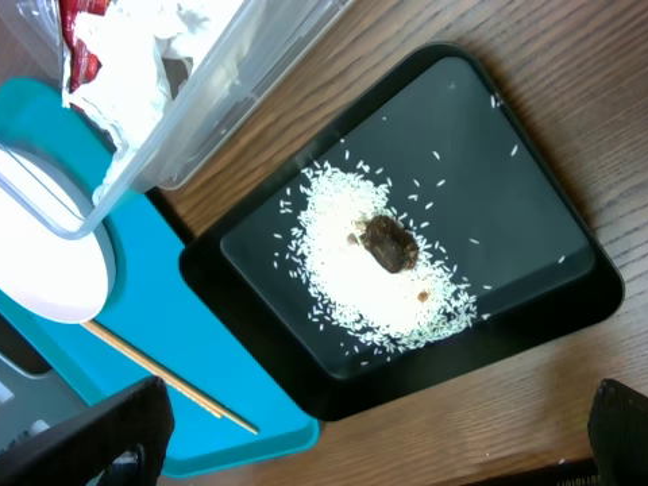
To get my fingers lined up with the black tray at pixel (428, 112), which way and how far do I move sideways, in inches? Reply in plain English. The lateral shift required before the jaws line up with the black tray at pixel (428, 112) is 1.2 in right.
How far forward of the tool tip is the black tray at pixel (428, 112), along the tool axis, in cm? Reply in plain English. Counting only the direction the gripper points, the black tray at pixel (428, 112) is ahead of the jaw tips by 20.5 cm.
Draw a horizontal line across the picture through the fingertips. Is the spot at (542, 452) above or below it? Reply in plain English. The spot at (542, 452) appears below the fingertips in the picture.
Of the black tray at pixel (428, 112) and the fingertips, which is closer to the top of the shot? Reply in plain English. The black tray at pixel (428, 112) is closer to the top edge than the fingertips.
